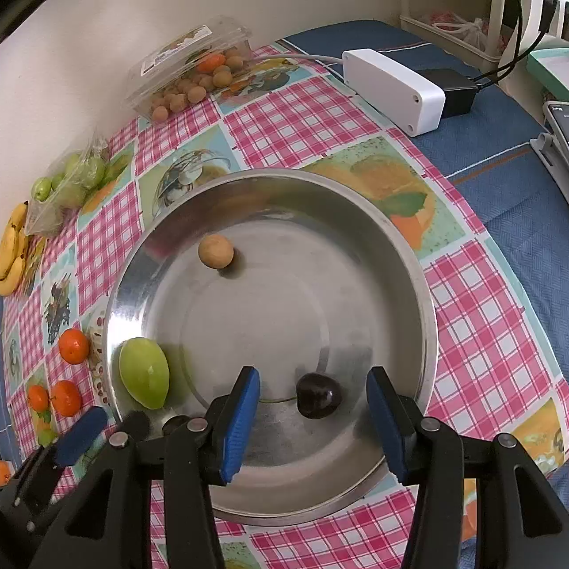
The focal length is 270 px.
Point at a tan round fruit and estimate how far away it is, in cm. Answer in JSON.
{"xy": [215, 252], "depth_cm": 17.4}
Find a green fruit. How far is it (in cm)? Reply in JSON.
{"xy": [143, 366], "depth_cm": 15.6}
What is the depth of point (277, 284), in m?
0.18
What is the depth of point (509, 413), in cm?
13.0
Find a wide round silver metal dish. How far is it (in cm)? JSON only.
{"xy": [323, 288], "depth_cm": 17.3}
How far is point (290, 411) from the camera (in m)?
0.16
